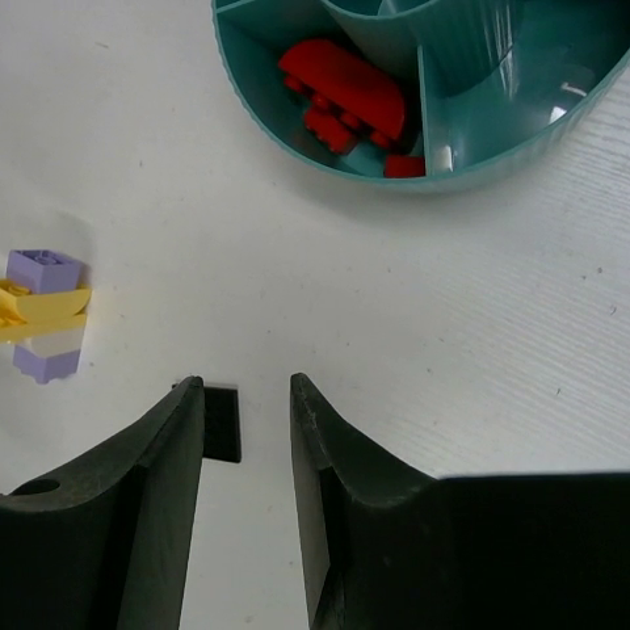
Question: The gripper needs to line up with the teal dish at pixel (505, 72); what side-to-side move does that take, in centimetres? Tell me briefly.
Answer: It's 10.8 cm right.

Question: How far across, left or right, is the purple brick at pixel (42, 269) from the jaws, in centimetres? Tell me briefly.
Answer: 13.3 cm left, more or less.

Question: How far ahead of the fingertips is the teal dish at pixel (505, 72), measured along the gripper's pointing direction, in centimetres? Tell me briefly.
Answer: 13.9 cm along the approach axis.

